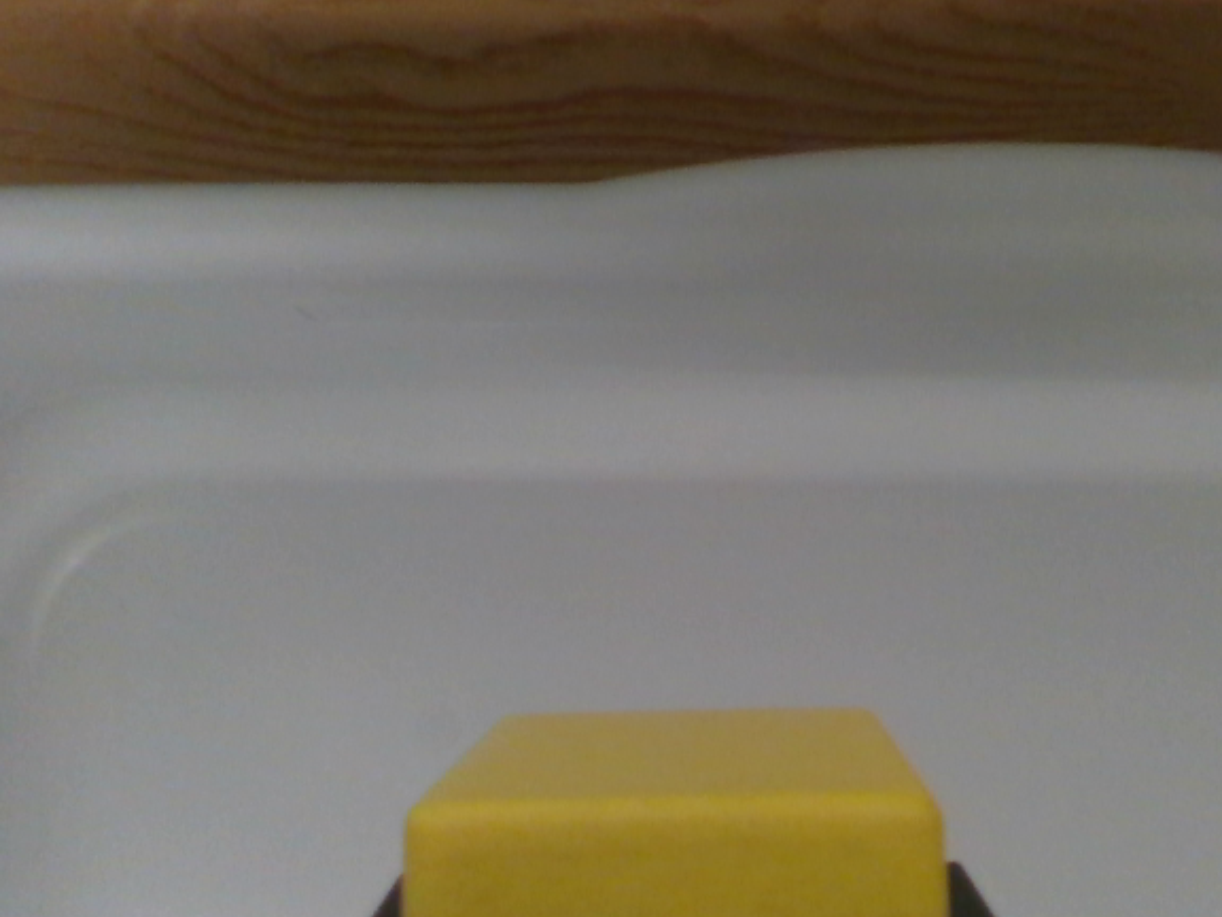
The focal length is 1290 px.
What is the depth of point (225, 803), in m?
0.35
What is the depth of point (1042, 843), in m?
0.34
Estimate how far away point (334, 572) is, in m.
0.35
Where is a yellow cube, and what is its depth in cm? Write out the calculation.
Pixel: (690, 835)
Edges: (408, 835), (943, 835)
Apparent span = 943 − 408 = 535 px
Real span ≈ 4.2 cm
Distance = focal length × real span / apparent span = 1290 × 4.2 / 535 = 10.1 cm
